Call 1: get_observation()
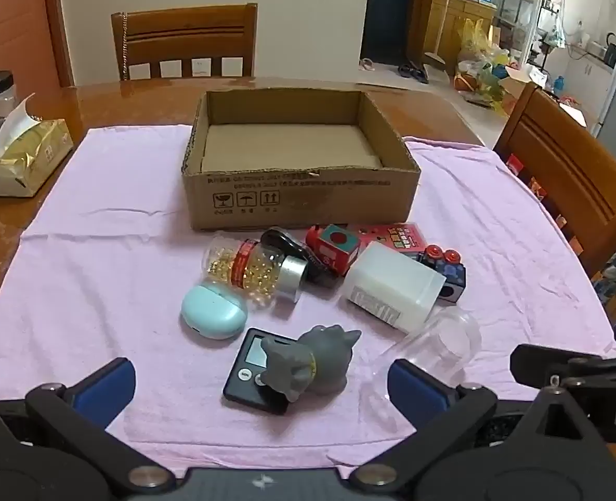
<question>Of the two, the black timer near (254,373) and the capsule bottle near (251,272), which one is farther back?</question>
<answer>capsule bottle</answer>
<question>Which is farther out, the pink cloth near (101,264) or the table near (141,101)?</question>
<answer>table</answer>
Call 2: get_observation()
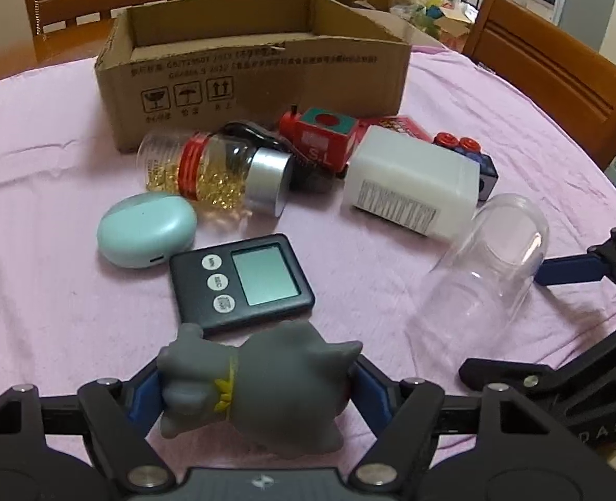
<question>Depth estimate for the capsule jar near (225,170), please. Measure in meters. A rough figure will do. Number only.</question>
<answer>0.22</answer>
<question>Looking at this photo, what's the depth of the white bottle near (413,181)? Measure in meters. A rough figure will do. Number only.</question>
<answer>0.23</answer>
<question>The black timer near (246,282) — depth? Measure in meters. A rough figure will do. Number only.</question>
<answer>0.20</answer>
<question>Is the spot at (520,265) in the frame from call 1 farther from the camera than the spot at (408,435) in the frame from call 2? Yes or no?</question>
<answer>Yes.</answer>
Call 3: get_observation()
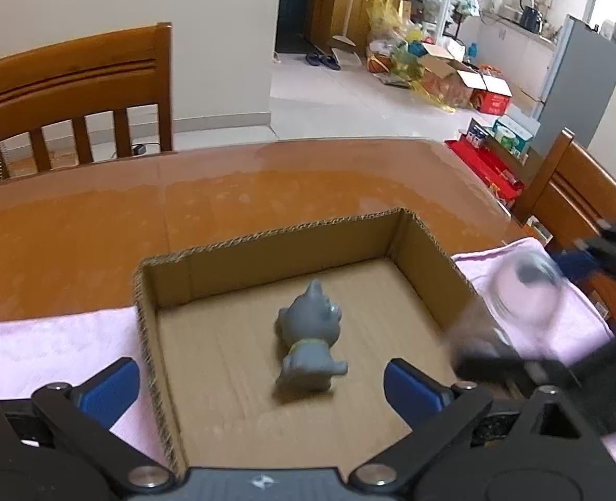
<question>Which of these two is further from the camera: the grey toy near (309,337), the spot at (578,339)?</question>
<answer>spot at (578,339)</answer>
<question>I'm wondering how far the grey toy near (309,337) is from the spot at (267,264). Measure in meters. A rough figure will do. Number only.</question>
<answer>0.09</answer>
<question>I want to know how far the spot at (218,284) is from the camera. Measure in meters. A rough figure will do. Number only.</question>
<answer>0.33</answer>
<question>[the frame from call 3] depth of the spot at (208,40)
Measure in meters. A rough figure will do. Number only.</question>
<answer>1.70</answer>
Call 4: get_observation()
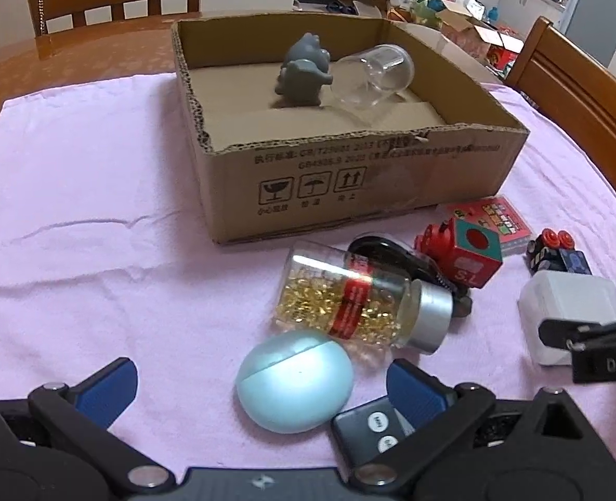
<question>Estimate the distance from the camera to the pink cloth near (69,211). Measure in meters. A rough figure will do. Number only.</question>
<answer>0.24</answer>
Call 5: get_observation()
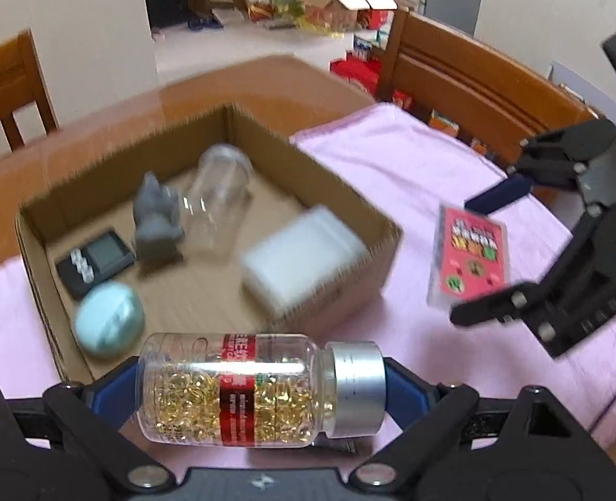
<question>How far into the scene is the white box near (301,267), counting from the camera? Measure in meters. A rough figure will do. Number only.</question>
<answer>0.28</answer>
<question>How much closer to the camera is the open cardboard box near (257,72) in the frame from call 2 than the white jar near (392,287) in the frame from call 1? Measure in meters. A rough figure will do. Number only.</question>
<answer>0.07</answer>
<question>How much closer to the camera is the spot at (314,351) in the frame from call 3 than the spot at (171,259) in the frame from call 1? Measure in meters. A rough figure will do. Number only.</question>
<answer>0.12</answer>
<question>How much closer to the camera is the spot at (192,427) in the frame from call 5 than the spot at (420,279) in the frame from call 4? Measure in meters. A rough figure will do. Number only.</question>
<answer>0.10</answer>
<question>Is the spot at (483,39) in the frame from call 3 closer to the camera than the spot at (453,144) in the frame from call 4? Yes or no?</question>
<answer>No.</answer>
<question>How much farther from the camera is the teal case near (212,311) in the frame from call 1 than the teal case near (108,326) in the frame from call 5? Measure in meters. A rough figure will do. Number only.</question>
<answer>0.07</answer>
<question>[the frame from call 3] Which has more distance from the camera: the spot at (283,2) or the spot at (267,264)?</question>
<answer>spot at (283,2)</answer>
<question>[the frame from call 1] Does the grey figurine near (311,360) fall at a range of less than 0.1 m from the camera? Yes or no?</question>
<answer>No.</answer>
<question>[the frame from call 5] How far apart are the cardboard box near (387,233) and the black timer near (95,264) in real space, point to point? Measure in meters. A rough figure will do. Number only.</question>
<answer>0.25</answer>
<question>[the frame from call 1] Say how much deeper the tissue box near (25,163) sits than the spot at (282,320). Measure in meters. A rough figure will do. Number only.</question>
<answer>0.06</answer>
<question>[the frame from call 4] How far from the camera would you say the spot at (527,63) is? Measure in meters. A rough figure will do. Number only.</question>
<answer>0.58</answer>
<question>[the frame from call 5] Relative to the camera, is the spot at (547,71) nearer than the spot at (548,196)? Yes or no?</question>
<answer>No.</answer>
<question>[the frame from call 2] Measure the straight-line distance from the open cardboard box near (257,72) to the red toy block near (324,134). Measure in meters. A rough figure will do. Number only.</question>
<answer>0.08</answer>
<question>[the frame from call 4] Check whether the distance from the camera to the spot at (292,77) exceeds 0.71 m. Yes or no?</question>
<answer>No.</answer>
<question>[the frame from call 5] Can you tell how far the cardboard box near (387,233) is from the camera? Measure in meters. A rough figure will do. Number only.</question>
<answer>0.29</answer>
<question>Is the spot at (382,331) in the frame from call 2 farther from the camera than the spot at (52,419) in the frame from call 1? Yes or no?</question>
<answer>Yes.</answer>
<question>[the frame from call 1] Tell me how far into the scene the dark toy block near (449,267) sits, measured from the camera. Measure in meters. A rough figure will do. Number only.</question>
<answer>0.39</answer>
